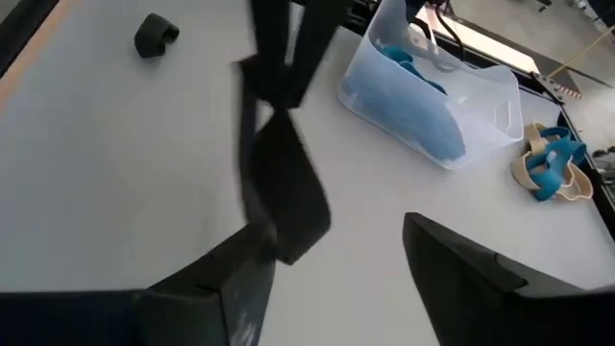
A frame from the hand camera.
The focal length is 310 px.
Right now, the white basket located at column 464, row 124 is 0.255 m from the gripper tips.
